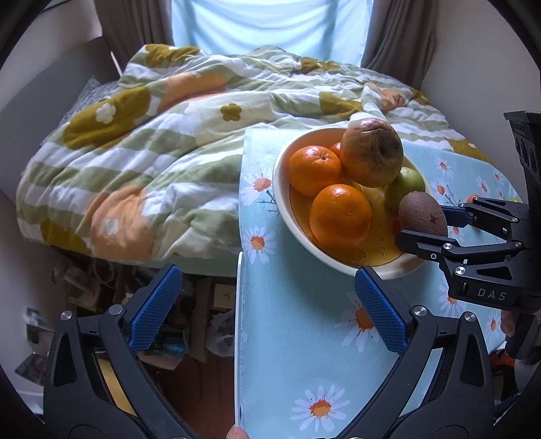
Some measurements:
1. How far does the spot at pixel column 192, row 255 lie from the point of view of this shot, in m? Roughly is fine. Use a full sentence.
In this image, the depth of the spot at pixel column 192, row 255 is roughly 0.40 metres.
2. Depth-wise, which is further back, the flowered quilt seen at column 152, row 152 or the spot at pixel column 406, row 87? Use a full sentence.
Of the flowered quilt seen at column 152, row 152 and the spot at pixel column 406, row 87, the camera is farther from the spot at pixel column 406, row 87.
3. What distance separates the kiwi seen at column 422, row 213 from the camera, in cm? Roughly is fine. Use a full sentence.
The kiwi seen at column 422, row 213 lies at roughly 14 centimetres from the camera.
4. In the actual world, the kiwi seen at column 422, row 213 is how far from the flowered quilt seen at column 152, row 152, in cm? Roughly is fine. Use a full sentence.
The distance separating the kiwi seen at column 422, row 213 and the flowered quilt seen at column 152, row 152 is roughly 60 centimetres.
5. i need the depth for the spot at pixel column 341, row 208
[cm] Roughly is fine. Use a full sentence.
The distance from the camera to the spot at pixel column 341, row 208 is 16 centimetres.
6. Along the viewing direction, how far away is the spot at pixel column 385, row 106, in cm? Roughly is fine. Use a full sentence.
From where the picture was taken, the spot at pixel column 385, row 106 is about 71 centimetres away.
